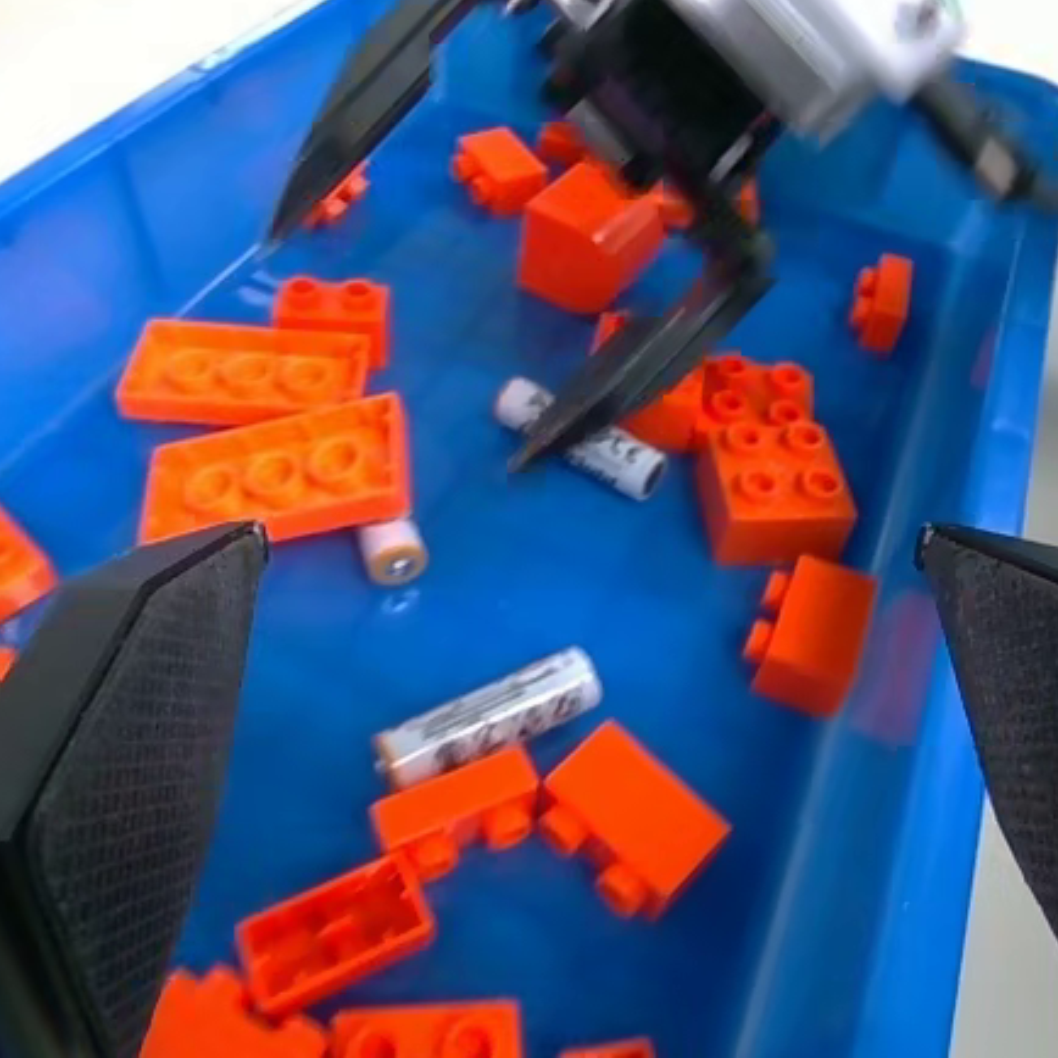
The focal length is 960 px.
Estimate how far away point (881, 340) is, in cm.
27.2
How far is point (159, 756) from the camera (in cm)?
7.3
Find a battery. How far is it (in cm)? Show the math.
Pixel: (488, 715)
Edge pixels: (380, 770), (595, 671)
Size in the image = √((595 − 380)² + (770 − 671)²) = 237 px
Real size ≈ 4.6 cm
Distance = focal length × real size ÷ size in the image = 960 × 4.6 ÷ 237 = 18.6 cm
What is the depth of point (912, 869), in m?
0.126
